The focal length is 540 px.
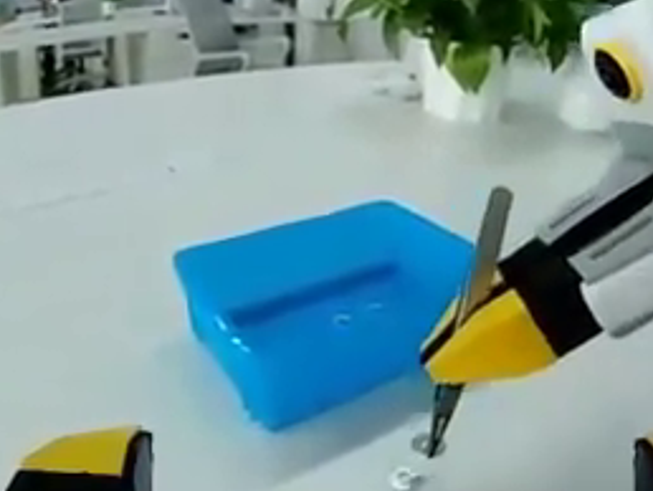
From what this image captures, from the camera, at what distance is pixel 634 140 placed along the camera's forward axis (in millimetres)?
194

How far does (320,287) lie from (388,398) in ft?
0.370

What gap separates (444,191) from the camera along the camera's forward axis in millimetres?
554

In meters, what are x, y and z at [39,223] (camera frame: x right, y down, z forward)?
(-0.286, -0.013, 0.476)

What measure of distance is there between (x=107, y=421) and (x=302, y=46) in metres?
3.224

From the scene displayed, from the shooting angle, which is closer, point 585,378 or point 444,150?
point 585,378

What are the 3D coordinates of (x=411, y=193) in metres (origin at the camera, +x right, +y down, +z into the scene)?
(0.088, -0.054, 0.549)

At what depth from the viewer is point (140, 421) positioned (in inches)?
10.60

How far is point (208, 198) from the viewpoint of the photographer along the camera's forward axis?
1.765 feet

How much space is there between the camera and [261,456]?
25.2 centimetres

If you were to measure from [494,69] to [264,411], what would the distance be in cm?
65.1

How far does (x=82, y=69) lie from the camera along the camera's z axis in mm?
4023

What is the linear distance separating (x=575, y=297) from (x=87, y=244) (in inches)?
15.98

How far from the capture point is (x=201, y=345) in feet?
1.085

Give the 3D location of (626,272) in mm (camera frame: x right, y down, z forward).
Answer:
(99, 11, 158)

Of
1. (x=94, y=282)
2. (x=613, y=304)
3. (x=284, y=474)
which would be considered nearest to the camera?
(x=613, y=304)

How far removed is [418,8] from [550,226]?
0.583m

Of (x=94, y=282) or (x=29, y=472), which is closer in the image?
(x=29, y=472)

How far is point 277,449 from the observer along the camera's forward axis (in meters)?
0.258

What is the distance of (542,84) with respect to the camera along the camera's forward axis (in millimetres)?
1140

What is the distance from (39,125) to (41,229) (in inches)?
16.79

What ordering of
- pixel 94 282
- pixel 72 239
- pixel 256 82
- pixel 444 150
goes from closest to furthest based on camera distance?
1. pixel 94 282
2. pixel 72 239
3. pixel 444 150
4. pixel 256 82

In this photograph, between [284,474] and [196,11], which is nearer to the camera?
[284,474]
